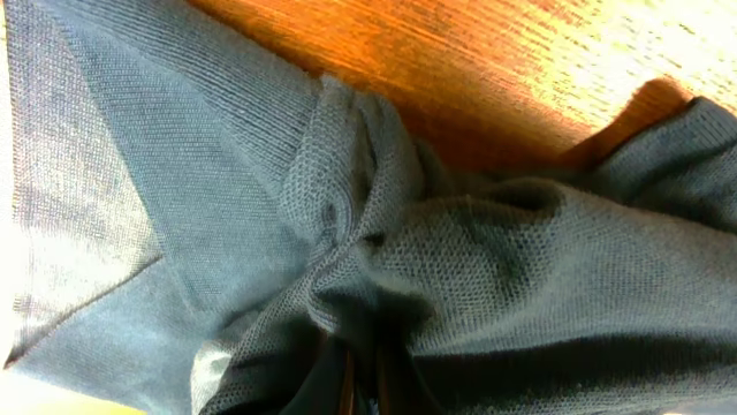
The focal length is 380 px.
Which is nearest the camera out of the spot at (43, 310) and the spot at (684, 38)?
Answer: the spot at (684, 38)
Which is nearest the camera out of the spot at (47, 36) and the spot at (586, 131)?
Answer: the spot at (47, 36)
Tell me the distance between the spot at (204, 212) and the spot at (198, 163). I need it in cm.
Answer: 1.9 centimetres
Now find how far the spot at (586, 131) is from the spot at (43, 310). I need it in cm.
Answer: 22.1 centimetres
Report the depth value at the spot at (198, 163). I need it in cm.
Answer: 11.5 centimetres
